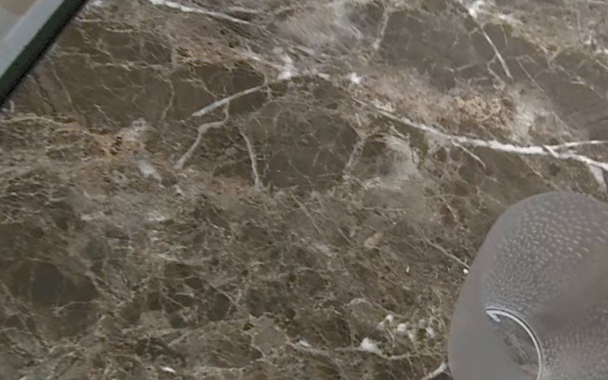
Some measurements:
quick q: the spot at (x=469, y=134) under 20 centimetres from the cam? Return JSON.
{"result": false}
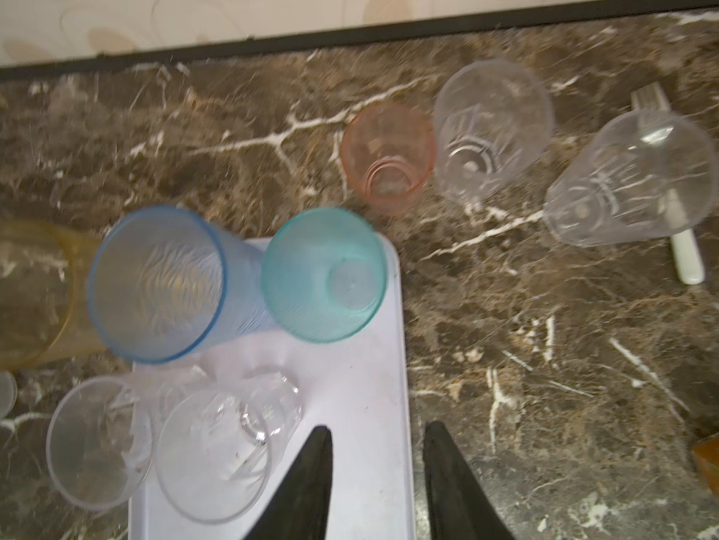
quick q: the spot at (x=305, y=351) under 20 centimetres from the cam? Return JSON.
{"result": false}
